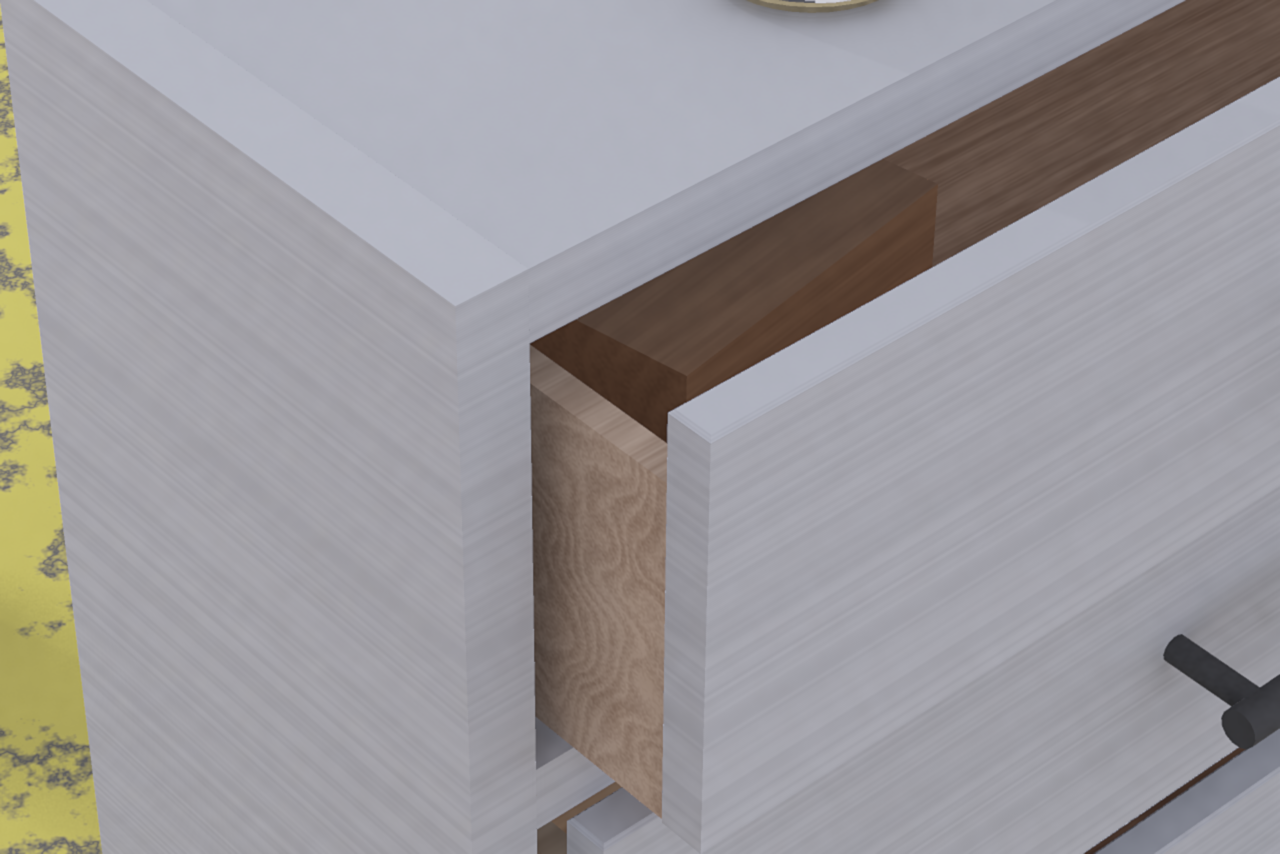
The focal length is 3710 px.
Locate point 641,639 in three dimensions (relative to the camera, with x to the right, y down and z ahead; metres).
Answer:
(0.000, 0.043, 0.744)

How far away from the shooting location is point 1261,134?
0.770 m

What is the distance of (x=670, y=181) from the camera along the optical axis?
0.720 meters

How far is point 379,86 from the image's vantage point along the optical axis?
0.745 meters

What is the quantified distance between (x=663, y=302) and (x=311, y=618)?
0.101m

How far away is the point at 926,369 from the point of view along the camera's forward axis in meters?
0.727

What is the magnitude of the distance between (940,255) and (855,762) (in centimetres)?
14.2

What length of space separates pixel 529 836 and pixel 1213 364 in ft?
0.589

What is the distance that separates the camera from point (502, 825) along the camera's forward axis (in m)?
0.781

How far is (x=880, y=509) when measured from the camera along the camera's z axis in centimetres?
74.1

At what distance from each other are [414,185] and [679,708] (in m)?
0.117

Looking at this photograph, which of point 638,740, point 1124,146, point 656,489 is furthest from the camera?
point 1124,146

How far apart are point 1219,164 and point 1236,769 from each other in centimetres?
27.8

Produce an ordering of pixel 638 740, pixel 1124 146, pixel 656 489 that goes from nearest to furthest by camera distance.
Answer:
pixel 656 489 → pixel 638 740 → pixel 1124 146

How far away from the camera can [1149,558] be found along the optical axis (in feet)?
2.710

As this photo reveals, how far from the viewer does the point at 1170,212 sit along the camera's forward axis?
760 mm

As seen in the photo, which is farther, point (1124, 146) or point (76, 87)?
point (1124, 146)

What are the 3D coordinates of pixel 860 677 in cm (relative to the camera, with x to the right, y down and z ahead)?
(4.6, 5.2, 76.7)

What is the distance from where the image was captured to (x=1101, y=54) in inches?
38.91

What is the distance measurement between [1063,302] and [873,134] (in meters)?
0.051

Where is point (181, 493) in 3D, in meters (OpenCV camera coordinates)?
(-0.101, 0.015, 0.814)

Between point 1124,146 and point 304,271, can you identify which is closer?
point 304,271
